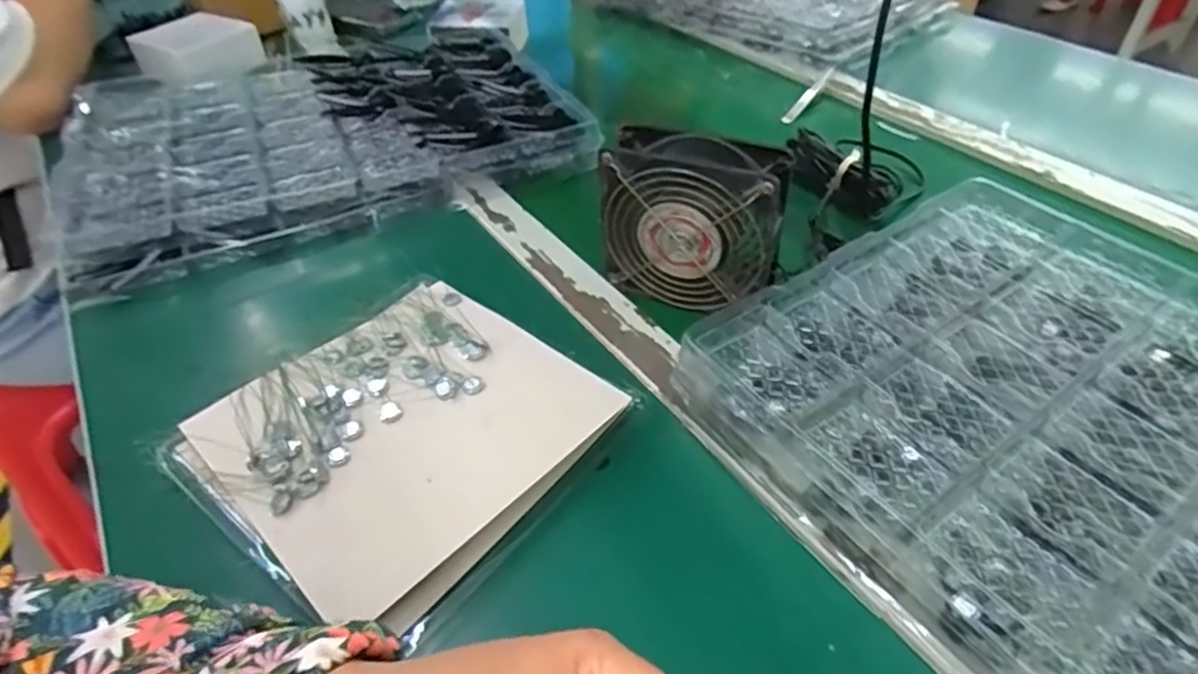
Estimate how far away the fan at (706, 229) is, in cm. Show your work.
Edge pixels: (601, 216), (783, 216)
True span ≈ 12.4 cm
Span in the image = 783 − 601 = 182 px
Focal length ≈ 680 px
Distance from the camera = focal length × true span / span in the image = 680 × 12.4 / 182 = 46.3 cm
